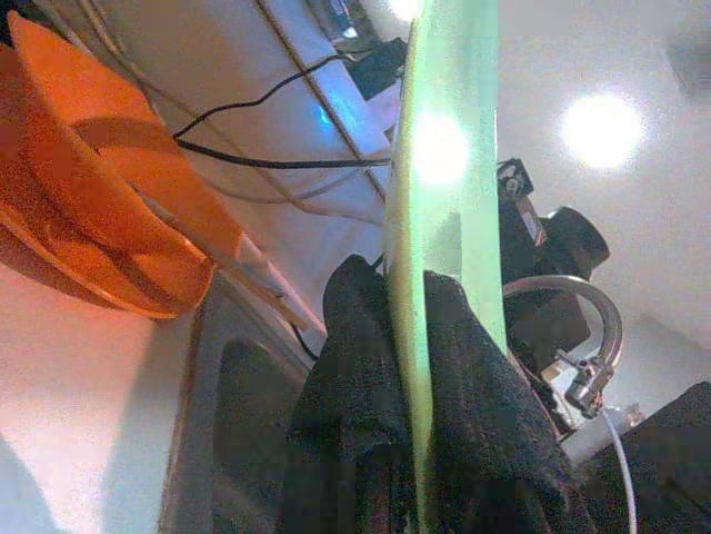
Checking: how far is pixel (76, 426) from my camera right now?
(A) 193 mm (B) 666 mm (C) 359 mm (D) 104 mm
A
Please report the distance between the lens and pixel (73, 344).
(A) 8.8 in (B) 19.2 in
A
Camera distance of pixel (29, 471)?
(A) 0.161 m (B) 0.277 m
A
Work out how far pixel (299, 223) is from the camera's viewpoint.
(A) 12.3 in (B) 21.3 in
B
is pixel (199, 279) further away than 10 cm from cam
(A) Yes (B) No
A
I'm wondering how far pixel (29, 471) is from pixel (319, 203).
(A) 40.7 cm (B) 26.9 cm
A
